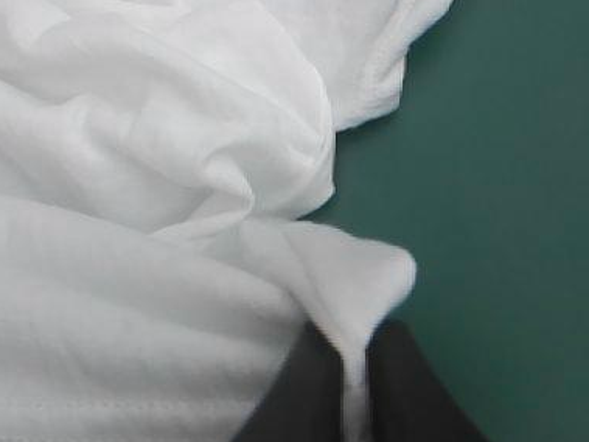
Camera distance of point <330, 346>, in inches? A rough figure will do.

~4 inches

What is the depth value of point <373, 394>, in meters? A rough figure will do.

~0.10 meters

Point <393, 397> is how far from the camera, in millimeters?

~94 millimeters

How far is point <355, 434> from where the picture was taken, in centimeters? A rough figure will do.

~11 centimeters

